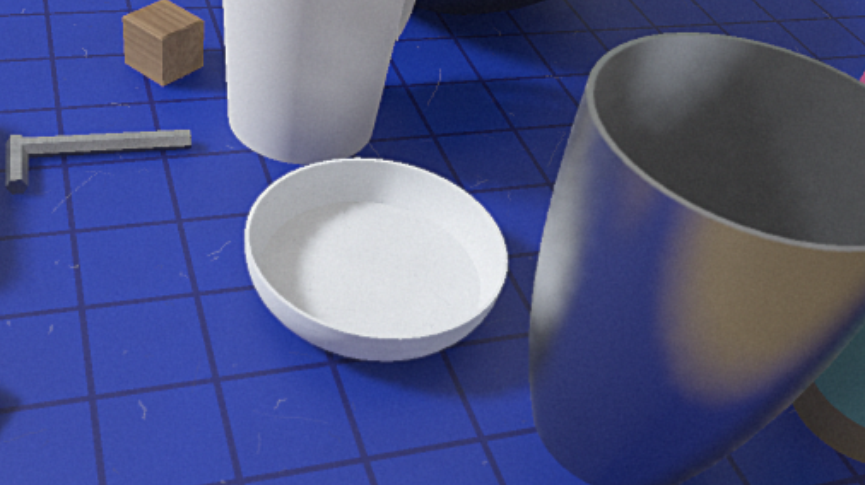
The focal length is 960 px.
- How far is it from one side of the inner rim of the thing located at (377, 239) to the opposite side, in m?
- 0.090 meters
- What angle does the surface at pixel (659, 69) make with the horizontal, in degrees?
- 90°
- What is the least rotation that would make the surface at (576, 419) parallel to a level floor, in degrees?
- 78°
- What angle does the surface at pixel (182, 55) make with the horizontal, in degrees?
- 90°
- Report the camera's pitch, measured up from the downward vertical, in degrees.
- 49°
